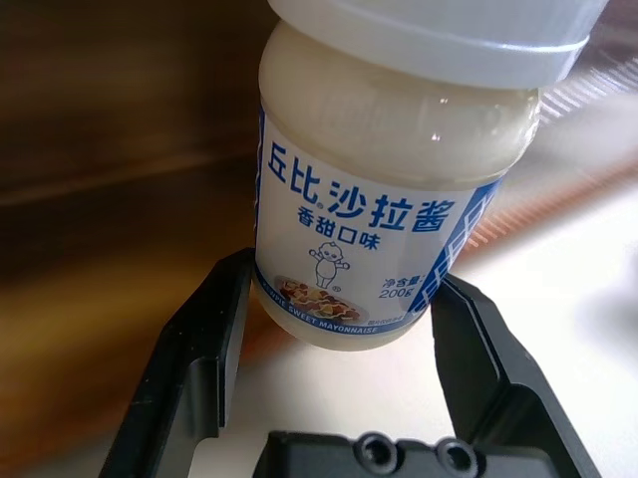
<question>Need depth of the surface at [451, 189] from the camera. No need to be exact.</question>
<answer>Maybe 6 cm.</answer>
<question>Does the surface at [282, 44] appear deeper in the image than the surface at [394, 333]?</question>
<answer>no</answer>
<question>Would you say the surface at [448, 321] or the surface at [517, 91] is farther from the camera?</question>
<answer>It would be the surface at [448, 321].</answer>
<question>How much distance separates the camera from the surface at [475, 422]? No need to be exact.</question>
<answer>I'd estimate 8 cm.</answer>
